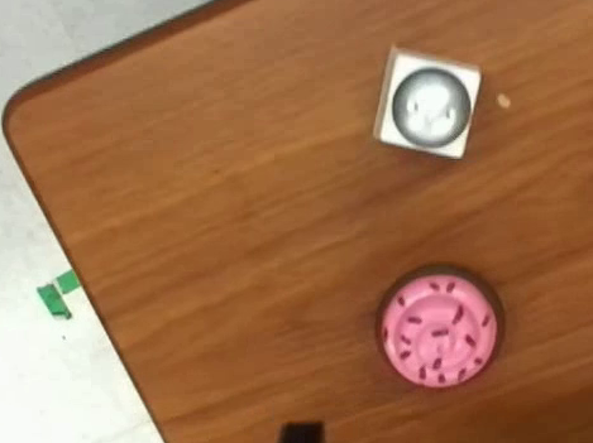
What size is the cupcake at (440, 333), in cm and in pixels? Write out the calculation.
Physical size ~ 4.5 cm
Endpoints: (426, 273), (453, 386)
Size in the image = sqrt((453 - 426)**2 + (386 - 273)**2) = 116 px
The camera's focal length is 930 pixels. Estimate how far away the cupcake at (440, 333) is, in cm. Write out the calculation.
Depth = focal length * physical size / size in the image = 930 * 4.5 / 116 = 36.1 cm
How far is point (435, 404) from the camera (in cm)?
40.0
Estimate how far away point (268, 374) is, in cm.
39.9
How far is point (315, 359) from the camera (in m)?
0.40
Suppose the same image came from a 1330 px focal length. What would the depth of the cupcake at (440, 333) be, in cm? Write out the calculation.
Depth = focal length * physical size / size in the image = 1330 * 4.5 / 116 = 51.6 cm
